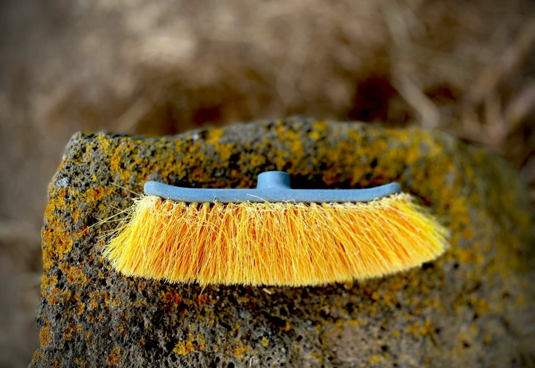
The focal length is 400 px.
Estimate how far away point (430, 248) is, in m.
0.471
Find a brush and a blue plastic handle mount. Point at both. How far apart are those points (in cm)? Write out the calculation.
Brush: at (273, 235), depth ≈ 43.9 cm
Blue plastic handle mount: at (269, 192), depth ≈ 43.6 cm
Difference across the image ≈ 4.7 cm
Depth difference = 43.9 − 43.6 = 0.3 cm
Straight-line distance = √(difference across the image² + depth difference²) = √(4.7² + 0.3²) = 4.7 cm
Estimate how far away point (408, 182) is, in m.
0.514
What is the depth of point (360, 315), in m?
0.490
